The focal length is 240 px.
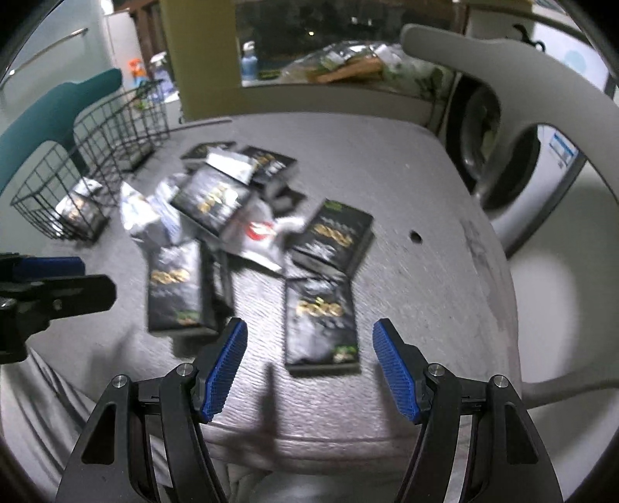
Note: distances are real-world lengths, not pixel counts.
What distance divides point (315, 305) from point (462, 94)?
2.560ft

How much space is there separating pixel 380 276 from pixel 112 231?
0.976 feet

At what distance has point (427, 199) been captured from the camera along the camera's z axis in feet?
0.747

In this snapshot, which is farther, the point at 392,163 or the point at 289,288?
the point at 392,163

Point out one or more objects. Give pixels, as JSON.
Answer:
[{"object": "teal chair", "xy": [53, 112]}, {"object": "wire basket", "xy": [77, 170]}]

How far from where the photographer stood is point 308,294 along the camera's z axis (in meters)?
0.150

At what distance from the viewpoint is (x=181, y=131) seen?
0.335m

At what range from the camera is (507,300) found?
0.161m

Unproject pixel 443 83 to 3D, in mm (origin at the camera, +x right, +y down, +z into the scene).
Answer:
(496, -649, 593)

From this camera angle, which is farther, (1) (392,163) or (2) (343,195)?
(1) (392,163)

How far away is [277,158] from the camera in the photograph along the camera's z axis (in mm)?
200

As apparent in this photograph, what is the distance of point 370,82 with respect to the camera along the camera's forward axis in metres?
0.650

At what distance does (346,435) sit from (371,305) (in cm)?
9.4

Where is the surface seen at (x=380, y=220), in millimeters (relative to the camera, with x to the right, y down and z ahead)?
(66, -36, 212)

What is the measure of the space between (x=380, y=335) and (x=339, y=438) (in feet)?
0.260

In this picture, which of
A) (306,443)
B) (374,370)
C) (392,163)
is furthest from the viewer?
(392,163)

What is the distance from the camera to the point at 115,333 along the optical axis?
149mm

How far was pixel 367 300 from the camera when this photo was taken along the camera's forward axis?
17.1cm
